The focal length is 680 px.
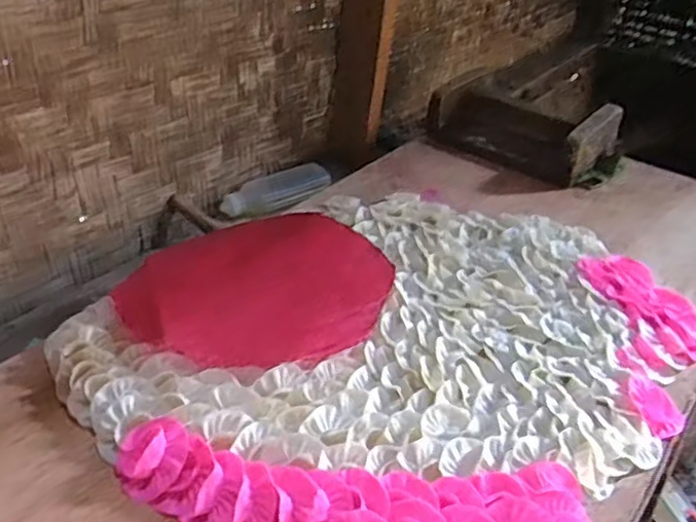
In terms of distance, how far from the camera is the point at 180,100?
107.1 cm

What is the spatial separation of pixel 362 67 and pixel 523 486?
87.6 cm

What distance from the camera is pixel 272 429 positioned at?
68.6 cm

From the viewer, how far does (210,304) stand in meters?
0.822

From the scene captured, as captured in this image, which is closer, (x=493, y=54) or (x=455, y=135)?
(x=455, y=135)

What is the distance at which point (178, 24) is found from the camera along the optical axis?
1006mm

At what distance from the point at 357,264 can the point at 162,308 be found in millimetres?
268

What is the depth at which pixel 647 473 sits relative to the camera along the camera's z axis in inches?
27.94

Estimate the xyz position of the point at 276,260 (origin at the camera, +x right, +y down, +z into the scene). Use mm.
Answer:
(-97, -1, 916)

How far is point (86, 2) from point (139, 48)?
11.1 centimetres

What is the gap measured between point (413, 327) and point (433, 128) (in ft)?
2.081

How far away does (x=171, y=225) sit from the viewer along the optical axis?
3.807ft

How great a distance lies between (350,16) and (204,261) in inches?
24.04

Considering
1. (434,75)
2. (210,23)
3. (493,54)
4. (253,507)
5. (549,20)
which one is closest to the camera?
(253,507)

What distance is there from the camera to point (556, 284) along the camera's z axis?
94.9 centimetres

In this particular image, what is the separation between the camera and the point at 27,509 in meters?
0.628

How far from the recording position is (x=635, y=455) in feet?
2.353

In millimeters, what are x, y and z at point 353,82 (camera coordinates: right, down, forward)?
(10, -347, 1317)

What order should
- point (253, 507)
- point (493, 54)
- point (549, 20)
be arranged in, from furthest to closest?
point (549, 20)
point (493, 54)
point (253, 507)

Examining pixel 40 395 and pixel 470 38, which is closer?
pixel 40 395

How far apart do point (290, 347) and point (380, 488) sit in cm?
20.5

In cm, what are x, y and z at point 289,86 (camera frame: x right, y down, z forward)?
(-11.0, -32.6, 126.8)

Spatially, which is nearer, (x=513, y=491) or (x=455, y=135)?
(x=513, y=491)
